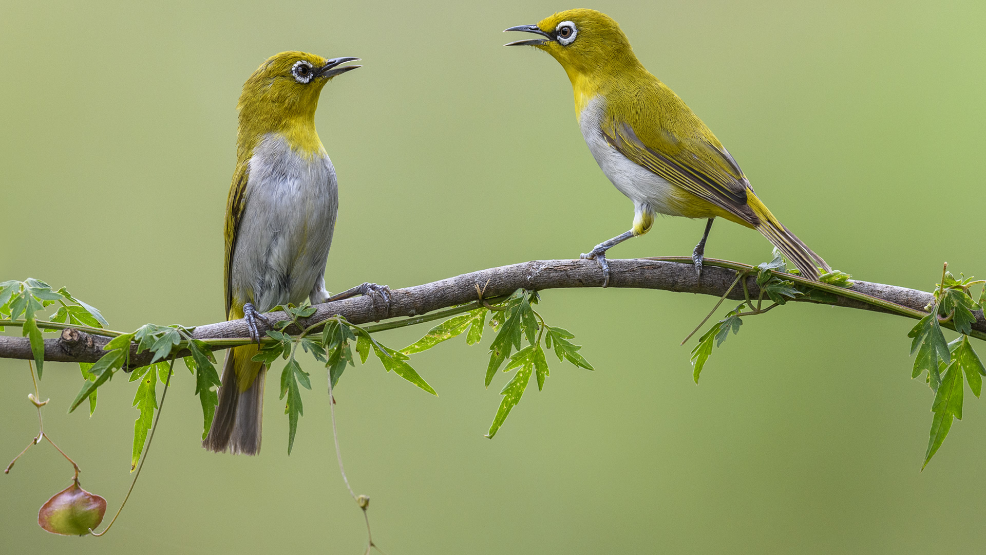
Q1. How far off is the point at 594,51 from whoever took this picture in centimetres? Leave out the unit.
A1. 19.8

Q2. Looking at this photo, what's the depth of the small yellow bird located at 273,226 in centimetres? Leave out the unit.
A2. 22.0

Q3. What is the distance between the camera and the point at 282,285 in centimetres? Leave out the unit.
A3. 22.6

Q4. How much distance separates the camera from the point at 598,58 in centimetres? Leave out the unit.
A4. 20.0

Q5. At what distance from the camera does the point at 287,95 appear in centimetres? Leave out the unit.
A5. 21.7

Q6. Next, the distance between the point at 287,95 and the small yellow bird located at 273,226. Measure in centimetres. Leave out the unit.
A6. 3.4

